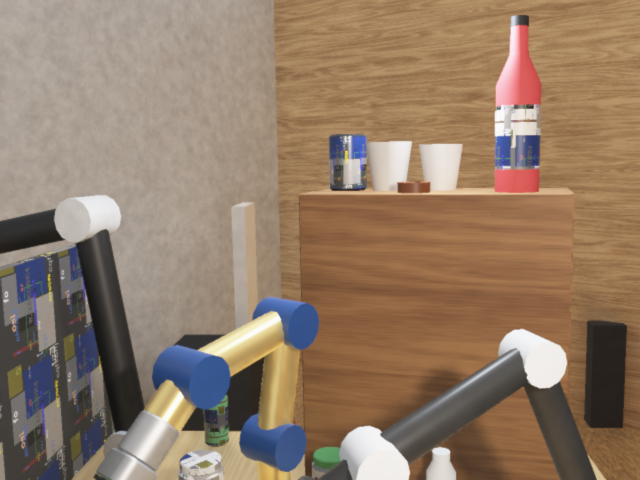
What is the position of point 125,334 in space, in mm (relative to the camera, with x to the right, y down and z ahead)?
(-326, 159, 1139)

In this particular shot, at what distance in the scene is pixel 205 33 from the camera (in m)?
3.976

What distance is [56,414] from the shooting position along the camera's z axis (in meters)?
1.294

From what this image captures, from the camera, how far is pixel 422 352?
1206 millimetres

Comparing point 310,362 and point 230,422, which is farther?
point 230,422

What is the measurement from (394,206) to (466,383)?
48.3cm

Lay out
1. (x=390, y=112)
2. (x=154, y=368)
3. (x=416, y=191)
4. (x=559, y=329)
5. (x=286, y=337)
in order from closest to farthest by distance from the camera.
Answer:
(x=154, y=368) < (x=286, y=337) < (x=559, y=329) < (x=416, y=191) < (x=390, y=112)

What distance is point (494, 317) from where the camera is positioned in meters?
1.162

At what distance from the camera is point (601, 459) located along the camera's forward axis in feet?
10.445

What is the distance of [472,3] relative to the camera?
147.48 inches

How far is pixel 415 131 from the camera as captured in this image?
13.206 ft

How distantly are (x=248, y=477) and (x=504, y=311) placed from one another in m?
0.608

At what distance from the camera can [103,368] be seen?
113.4cm

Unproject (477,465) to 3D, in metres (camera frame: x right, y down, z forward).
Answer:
(0.279, 0.400, 1.203)

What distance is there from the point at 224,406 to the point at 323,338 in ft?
1.210

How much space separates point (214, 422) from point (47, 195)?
2.077 m

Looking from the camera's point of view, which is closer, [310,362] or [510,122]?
[510,122]
